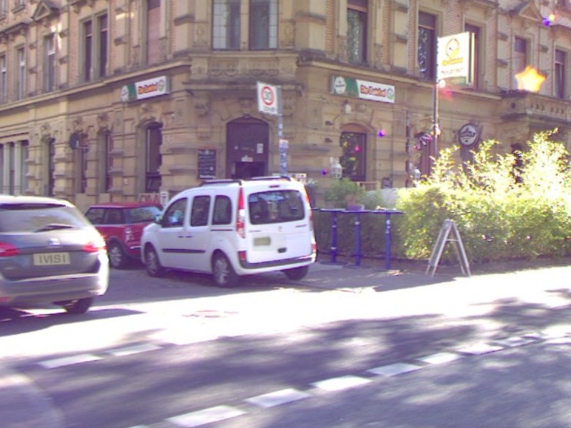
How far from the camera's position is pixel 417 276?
1343cm

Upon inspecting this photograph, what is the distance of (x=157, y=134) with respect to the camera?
22969 millimetres

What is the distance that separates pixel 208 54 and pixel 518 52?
541 inches

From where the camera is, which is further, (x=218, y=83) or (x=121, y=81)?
(x=121, y=81)

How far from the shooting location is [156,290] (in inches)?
438

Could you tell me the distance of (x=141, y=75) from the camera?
72.0 ft

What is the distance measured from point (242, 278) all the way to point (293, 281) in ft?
4.77

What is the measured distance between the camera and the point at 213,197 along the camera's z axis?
1291cm

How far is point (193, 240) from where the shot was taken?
13.4 m

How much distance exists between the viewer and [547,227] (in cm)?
1728

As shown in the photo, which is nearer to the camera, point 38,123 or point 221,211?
point 221,211

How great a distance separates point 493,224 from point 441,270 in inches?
82.9

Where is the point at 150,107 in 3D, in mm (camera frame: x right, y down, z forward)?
(-4056, -3054, 21754)

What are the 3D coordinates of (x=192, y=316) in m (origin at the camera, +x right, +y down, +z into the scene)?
(-1.07, 1.13, 8.37)

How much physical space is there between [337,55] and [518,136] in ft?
32.7

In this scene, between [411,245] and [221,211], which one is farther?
[411,245]

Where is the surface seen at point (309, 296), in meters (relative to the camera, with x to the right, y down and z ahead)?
(0.34, 1.15, 10.65)

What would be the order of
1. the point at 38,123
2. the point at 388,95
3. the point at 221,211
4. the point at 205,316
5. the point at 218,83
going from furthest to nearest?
the point at 38,123 > the point at 388,95 > the point at 218,83 > the point at 221,211 > the point at 205,316

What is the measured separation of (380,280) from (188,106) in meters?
9.51

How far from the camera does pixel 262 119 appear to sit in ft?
67.4

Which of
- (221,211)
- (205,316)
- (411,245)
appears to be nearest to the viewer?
(205,316)

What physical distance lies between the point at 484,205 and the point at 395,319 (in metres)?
7.93

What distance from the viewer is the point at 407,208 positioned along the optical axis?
1569 centimetres
